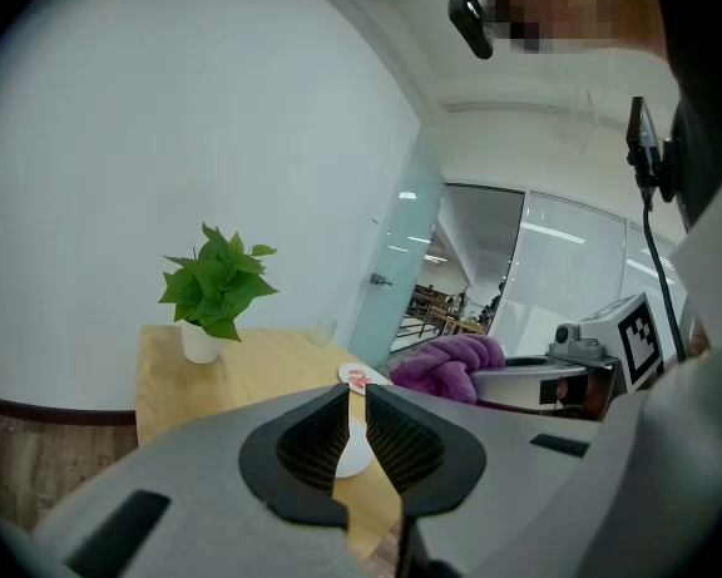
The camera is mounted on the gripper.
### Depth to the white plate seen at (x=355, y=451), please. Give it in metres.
around 0.271 metres

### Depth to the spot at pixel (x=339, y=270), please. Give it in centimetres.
around 121.4 centimetres

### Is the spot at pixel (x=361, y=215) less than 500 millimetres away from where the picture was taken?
no

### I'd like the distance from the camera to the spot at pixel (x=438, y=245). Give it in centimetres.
around 380.2 centimetres

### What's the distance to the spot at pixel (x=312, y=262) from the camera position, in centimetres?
around 105.3 centimetres

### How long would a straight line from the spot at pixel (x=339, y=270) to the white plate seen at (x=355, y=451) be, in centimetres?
around 103.6 centimetres

